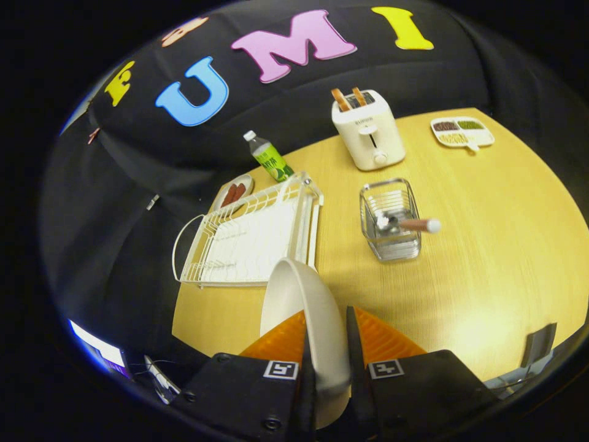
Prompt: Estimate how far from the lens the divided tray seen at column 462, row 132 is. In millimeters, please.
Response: It's about 327mm away.

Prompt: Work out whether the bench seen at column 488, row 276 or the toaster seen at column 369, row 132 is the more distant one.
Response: The toaster is further away.

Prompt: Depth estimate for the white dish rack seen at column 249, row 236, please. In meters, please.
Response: Roughly 0.544m.

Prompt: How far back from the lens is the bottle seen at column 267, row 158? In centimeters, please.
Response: Somewhere near 52.4cm.

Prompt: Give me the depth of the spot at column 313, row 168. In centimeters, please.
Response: 59.2cm.

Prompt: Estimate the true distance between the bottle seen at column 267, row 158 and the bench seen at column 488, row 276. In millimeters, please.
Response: That's roughly 571mm.

